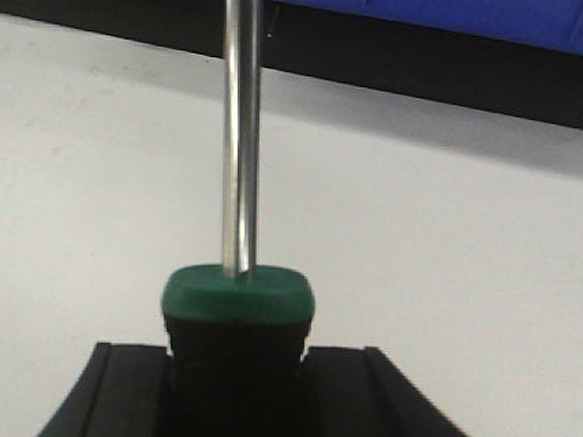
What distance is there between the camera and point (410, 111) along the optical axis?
66.6 centimetres

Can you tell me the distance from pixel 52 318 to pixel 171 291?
448mm

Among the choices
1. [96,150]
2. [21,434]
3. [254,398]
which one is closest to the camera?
[254,398]

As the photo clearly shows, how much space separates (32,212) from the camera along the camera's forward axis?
57.7cm

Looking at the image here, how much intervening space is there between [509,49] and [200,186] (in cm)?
32.5

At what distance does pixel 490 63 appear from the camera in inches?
26.26

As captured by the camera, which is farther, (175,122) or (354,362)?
(175,122)

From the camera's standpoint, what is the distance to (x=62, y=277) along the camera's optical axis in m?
0.535

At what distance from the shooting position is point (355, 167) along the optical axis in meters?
0.619

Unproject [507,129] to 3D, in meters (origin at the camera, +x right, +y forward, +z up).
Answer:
(0.201, 0.653, 0.084)

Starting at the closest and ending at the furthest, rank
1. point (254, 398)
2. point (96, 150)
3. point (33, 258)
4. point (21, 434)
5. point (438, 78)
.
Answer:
point (254, 398), point (21, 434), point (33, 258), point (96, 150), point (438, 78)

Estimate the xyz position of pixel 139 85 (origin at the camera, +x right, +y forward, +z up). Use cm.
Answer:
(-15.5, 68.3, 13.7)

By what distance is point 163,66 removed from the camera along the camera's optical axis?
0.704m

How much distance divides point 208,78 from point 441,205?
27.1cm

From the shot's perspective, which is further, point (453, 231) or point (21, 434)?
point (453, 231)

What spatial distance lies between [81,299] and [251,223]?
1.444ft

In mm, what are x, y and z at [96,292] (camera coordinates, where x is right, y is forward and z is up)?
(-154, 527, -59)

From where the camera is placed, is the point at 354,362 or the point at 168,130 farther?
the point at 168,130

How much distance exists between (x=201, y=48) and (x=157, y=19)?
0.059 m

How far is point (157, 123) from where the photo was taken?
0.650 metres

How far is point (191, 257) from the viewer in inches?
21.75

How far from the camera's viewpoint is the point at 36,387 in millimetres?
477

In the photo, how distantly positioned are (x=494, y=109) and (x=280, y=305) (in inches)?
24.03
